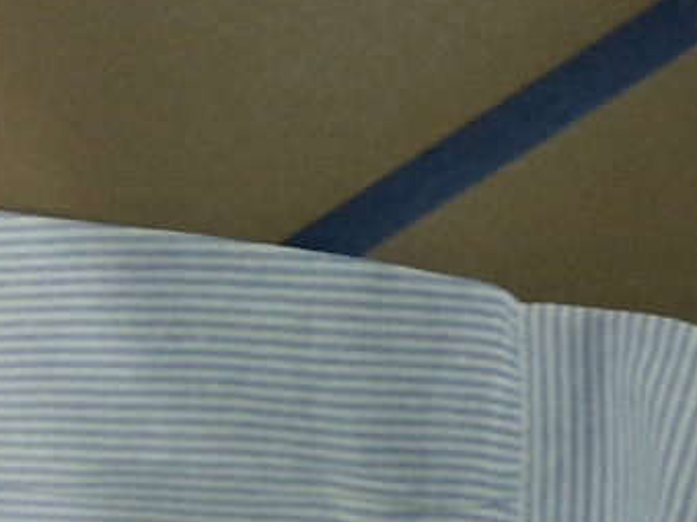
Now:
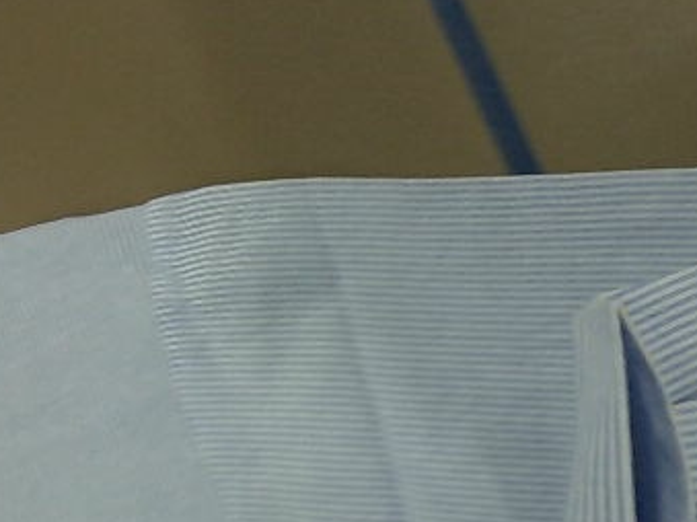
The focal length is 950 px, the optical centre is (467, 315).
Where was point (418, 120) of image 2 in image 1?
out of view
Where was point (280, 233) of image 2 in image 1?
out of view
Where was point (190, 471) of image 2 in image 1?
out of view
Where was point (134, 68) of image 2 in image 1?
out of view
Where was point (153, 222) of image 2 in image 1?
out of view
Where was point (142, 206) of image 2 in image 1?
out of view
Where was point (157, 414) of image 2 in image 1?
out of view
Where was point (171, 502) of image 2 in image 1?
out of view
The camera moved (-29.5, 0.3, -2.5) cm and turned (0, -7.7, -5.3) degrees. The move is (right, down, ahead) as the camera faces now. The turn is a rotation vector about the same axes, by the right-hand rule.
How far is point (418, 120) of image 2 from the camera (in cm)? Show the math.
Match in image 1: out of view, so can't triangulate
Depth ≈ 30.4 cm
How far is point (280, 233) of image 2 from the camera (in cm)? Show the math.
Match in image 1: out of view, so can't triangulate
Depth ≈ 31.7 cm
